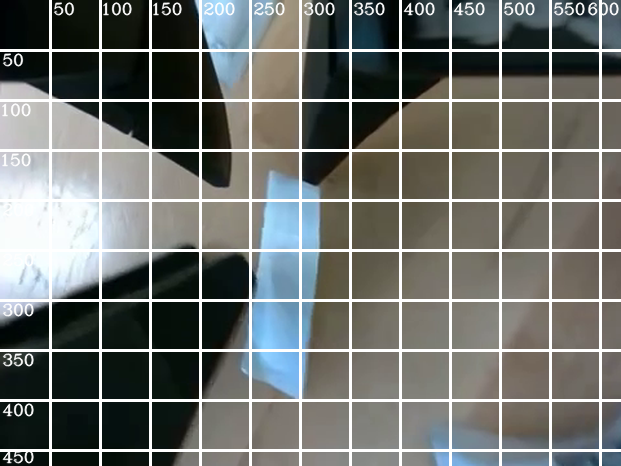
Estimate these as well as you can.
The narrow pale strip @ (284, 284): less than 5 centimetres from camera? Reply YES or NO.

NO.

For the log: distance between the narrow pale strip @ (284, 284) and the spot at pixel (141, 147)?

~7.1 centimetres.

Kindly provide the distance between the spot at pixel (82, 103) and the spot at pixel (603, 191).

~9.8 centimetres.

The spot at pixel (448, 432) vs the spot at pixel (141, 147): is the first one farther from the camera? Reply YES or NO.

NO.

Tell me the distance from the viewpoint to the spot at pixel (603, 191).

~8.7 centimetres.

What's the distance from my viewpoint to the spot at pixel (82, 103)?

~6.5 centimetres.

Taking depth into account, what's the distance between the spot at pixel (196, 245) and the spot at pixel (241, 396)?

~4.8 centimetres.

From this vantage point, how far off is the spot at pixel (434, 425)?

~10.2 centimetres.

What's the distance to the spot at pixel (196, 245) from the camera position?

~13.3 centimetres.

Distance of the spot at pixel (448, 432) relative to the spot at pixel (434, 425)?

~0.3 centimetres.

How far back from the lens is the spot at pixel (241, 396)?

~12.6 centimetres.

